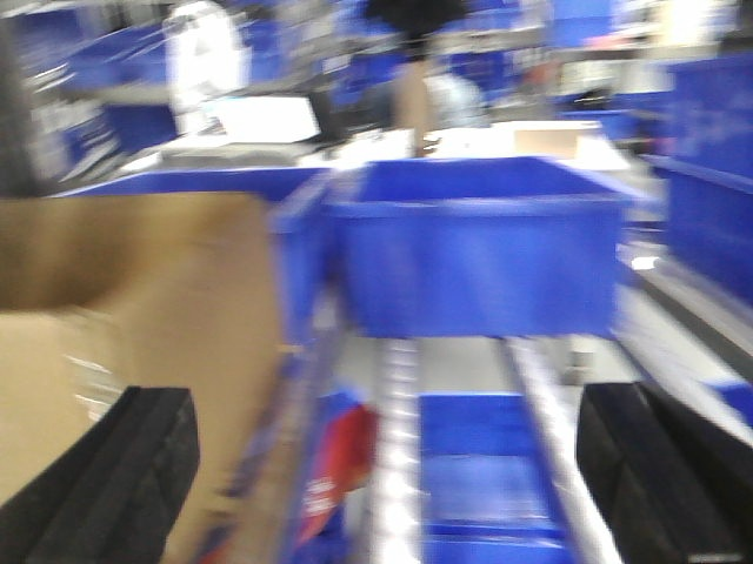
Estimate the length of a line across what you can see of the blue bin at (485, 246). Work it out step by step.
Actual size ≈ 30.8 cm
Opposite edges: (344, 248), (616, 246)
Size in pixels = √((616 − 344)² + (248 − 246)²) = 272 px
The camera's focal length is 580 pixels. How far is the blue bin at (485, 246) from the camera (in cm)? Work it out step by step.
Distance from the camera = focal length × actual size ÷ size in pixels = 580 × 30.8 ÷ 272 = 65.7 cm
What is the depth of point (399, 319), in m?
0.708
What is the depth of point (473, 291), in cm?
67.8
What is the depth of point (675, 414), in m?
0.100
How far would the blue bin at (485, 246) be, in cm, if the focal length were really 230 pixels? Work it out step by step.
Distance from the camera = focal length × actual size ÷ size in pixels = 230 × 30.8 ÷ 272 = 26.0 cm
